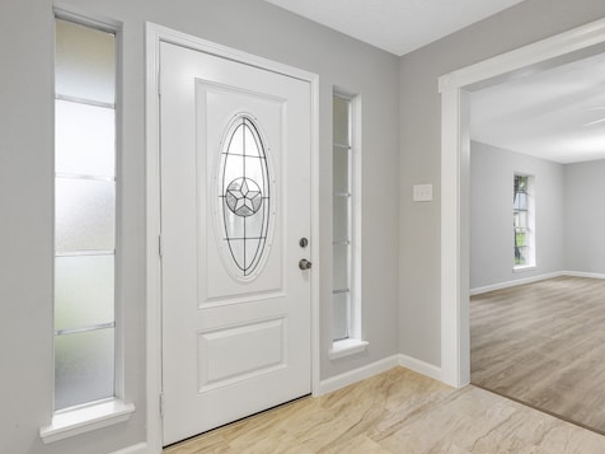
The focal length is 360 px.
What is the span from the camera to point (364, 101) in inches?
108

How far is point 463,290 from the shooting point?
2.57 meters

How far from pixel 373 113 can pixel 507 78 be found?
95cm

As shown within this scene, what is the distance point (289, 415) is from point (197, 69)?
2.08m

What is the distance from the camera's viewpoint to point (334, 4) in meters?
2.25

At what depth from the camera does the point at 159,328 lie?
1.92m

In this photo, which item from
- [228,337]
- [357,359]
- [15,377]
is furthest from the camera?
[357,359]

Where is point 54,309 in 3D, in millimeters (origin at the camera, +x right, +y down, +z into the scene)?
(-1093, 365, 1707)

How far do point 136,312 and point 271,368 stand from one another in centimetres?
89

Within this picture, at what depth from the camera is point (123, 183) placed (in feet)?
6.00

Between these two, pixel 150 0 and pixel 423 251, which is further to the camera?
pixel 423 251

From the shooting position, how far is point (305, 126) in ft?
7.90

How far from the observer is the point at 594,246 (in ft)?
25.0

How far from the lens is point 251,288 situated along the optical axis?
222cm

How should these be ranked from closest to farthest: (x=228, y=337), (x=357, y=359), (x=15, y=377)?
1. (x=15, y=377)
2. (x=228, y=337)
3. (x=357, y=359)

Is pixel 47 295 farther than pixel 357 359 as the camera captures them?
No

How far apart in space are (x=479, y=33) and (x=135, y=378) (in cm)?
292

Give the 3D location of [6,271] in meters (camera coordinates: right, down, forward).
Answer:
(-1.21, 0.18, 1.60)

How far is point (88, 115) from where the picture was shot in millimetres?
1836

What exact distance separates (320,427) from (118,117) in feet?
6.53

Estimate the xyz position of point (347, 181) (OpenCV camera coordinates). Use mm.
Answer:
(355, -353, 2776)

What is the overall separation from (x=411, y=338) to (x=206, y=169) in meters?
2.04

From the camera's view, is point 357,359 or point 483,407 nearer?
point 483,407
